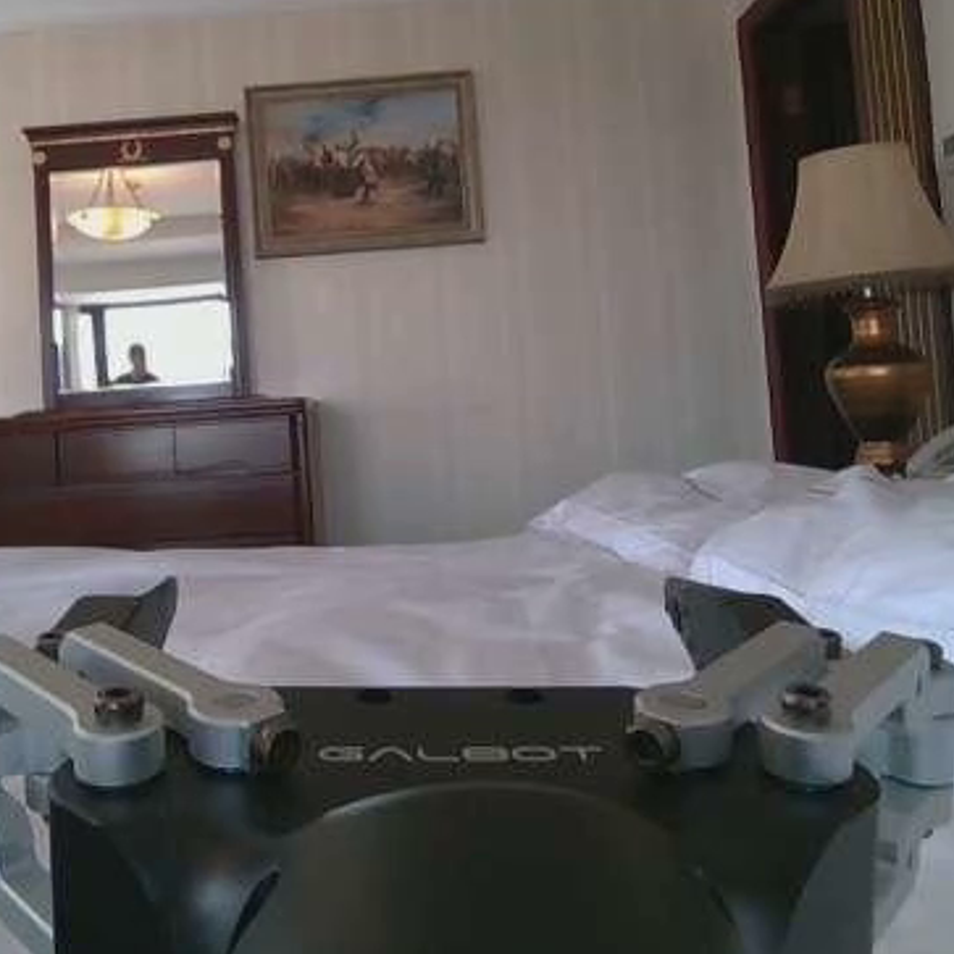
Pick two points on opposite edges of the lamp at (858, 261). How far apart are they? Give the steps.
Actual size ≈ 56.7 cm
Edges: (803, 161), (929, 389)
Size in the image = √((929 − 803)² + (389 − 161)²) = 260 px
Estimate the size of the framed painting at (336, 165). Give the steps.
Actual size ≈ 77.4 cm
Edges: (252, 172), (475, 156)
Size in the image = √((475 − 252)² + (172 − 156)²) = 224 px
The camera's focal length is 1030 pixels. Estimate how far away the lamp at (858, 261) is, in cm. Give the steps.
Distance from the camera = focal length × actual size / size in the image = 1030 × 56.7 / 260 = 224.6 cm
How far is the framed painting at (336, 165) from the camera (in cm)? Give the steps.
Distance from the camera = focal length × actual size / size in the image = 1030 × 77.4 / 224 = 355.9 cm
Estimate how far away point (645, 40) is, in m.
3.588
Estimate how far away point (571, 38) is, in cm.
359.4
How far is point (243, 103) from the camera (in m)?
3.594
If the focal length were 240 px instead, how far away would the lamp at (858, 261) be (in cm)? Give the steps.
Distance from the camera = focal length × actual size / size in the image = 240 × 56.7 / 260 = 52.3 cm
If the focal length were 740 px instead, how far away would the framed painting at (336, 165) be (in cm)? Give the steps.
Distance from the camera = focal length × actual size / size in the image = 740 × 77.4 / 224 = 255.7 cm
